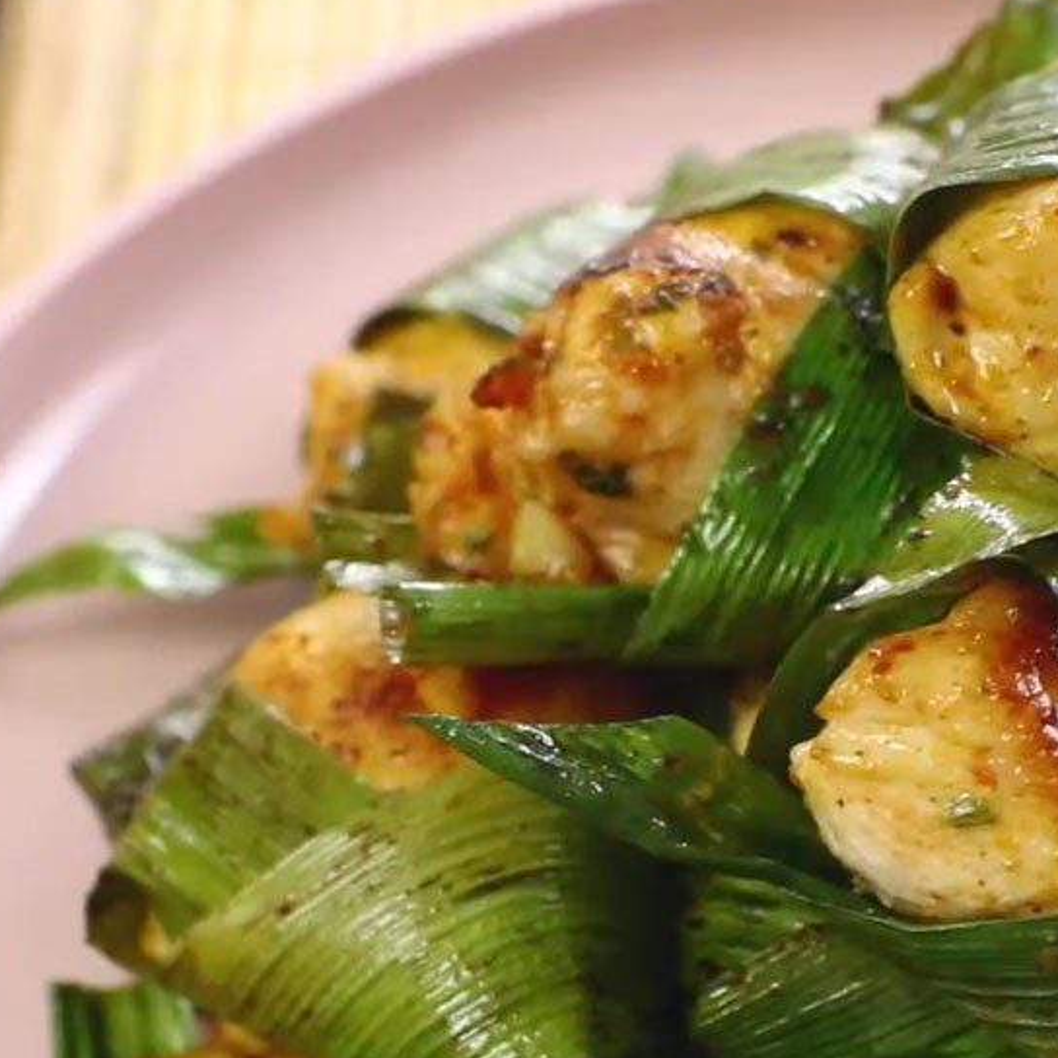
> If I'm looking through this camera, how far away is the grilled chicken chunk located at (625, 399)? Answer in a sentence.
Seen from the camera, the grilled chicken chunk located at (625, 399) lies at a depth of 33.1 cm.
